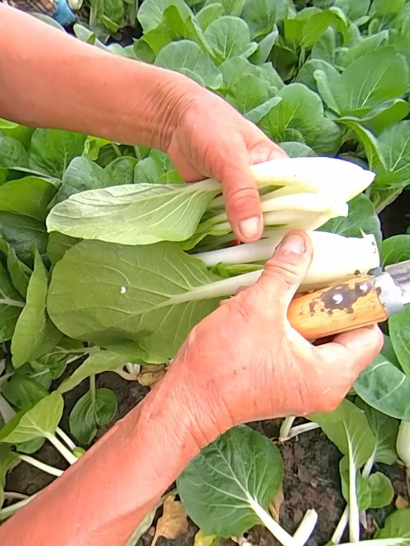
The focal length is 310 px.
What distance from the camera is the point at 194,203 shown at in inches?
9.35

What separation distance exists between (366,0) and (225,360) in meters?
1.587

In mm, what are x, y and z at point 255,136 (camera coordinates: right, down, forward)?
(33, -91, 208)

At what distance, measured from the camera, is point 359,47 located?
2.701 feet

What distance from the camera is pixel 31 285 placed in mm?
249

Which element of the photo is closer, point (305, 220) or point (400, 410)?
point (305, 220)

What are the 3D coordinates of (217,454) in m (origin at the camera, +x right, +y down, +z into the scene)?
(0.016, 0.233, 0.403)

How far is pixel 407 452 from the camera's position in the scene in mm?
414

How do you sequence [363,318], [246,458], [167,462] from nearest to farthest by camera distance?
1. [167,462]
2. [363,318]
3. [246,458]

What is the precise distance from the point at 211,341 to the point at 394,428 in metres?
0.439

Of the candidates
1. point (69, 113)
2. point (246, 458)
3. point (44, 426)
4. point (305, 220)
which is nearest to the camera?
point (305, 220)

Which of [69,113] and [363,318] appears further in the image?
[69,113]

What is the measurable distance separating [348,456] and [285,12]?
1.139 meters

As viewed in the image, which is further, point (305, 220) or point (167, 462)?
point (305, 220)

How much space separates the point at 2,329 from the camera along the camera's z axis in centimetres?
33.3

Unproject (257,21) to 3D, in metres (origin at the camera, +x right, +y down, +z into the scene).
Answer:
(0.174, -0.829, 1.031)

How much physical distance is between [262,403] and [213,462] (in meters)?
0.303

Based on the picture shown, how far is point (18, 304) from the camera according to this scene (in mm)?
353

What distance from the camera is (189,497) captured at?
369 mm

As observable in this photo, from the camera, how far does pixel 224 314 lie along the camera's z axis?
0.164 meters

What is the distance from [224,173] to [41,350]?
0.876ft

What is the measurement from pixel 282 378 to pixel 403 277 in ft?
0.281

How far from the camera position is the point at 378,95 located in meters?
0.692
